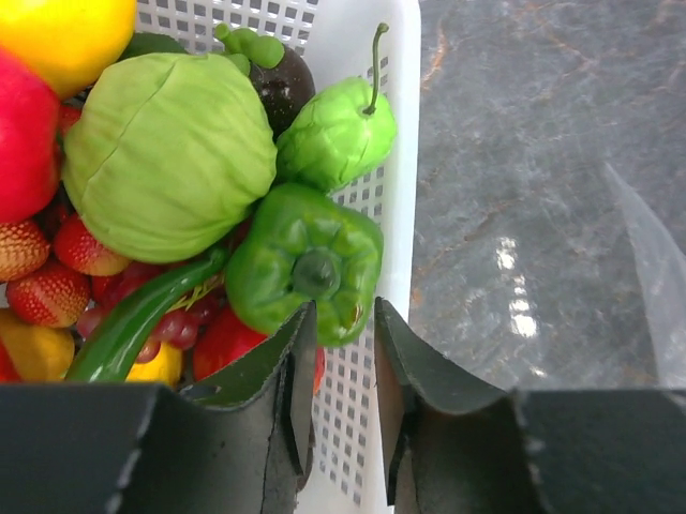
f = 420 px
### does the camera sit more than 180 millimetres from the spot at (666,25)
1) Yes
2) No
1) Yes

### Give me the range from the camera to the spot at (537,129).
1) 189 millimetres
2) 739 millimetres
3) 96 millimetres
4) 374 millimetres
4) 374 millimetres

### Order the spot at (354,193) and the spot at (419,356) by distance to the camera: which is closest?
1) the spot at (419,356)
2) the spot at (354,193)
1) the spot at (419,356)

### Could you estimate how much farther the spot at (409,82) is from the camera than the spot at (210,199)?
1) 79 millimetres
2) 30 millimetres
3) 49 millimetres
3) 49 millimetres

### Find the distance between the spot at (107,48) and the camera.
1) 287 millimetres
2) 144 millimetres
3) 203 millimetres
3) 203 millimetres

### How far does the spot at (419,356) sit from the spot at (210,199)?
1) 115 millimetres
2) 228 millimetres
1) 115 millimetres

